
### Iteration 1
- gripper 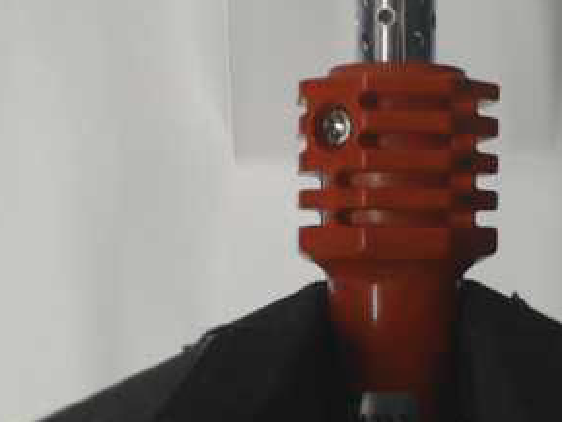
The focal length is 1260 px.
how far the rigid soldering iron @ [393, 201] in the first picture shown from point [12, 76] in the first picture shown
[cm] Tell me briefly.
approx 10.6 cm
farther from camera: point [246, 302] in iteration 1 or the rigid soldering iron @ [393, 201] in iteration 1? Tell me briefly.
Point [246, 302] in iteration 1 is more distant.

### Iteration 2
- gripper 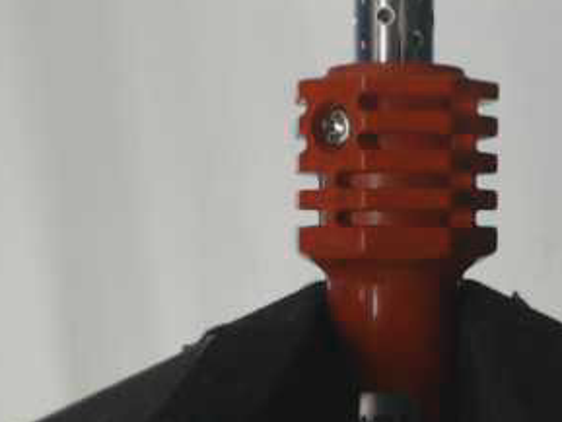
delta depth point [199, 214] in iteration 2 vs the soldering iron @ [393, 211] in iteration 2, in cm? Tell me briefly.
12.8 cm behind.
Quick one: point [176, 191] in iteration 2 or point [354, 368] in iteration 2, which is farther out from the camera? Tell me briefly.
Probably point [176, 191] in iteration 2.
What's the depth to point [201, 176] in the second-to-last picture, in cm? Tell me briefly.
Point [201, 176] in the second-to-last picture sits about 23.4 cm away.
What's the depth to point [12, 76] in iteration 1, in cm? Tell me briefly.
It's about 23.0 cm away.
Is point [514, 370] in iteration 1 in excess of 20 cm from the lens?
No.
